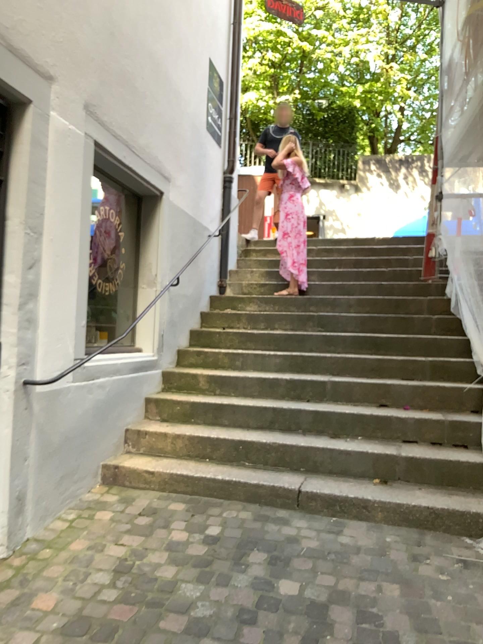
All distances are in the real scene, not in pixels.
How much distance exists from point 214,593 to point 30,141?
2.20 metres

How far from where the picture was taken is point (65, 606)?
2.15 meters

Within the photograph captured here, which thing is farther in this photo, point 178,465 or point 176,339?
point 176,339

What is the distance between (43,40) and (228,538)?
259 centimetres

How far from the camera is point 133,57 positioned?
3.59 metres

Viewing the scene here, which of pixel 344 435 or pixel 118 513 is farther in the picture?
pixel 344 435

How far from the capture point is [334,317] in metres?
4.94

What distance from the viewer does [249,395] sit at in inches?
157

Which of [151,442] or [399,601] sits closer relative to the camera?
[399,601]

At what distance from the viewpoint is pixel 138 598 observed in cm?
219

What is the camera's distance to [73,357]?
9.92ft

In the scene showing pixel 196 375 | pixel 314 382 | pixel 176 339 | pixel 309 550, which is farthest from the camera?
pixel 176 339

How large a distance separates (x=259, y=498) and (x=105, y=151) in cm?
227

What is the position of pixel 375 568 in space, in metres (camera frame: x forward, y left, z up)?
(2.41, -0.59, -1.10)

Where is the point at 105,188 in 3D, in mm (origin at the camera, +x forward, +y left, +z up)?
(3906, 985, 946)

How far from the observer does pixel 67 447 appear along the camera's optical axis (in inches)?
117

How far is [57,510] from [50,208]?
5.23 feet

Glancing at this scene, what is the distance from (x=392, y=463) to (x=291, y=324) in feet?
6.12

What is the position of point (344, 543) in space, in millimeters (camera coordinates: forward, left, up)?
(2623, -493, -1079)

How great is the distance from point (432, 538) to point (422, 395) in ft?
4.12

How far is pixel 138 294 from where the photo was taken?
4.32m

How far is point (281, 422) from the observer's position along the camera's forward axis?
3.71 m

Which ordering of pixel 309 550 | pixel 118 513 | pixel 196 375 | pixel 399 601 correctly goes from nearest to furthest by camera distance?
pixel 399 601 < pixel 309 550 < pixel 118 513 < pixel 196 375
